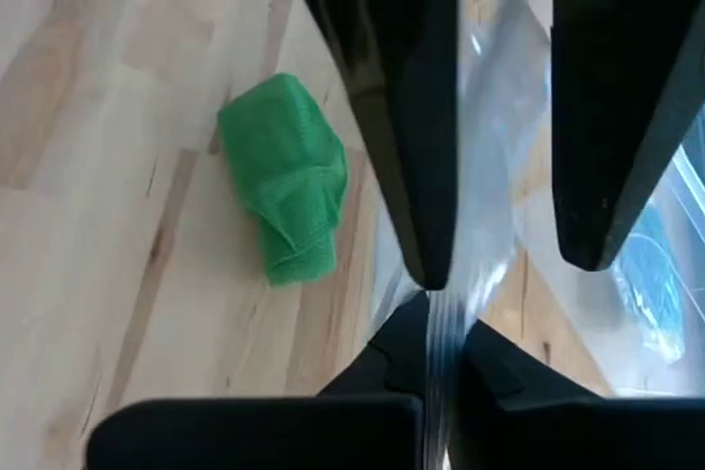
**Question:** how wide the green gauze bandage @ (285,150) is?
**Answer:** ~6.5 cm

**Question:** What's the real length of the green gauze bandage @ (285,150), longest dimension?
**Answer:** ~11.3 cm

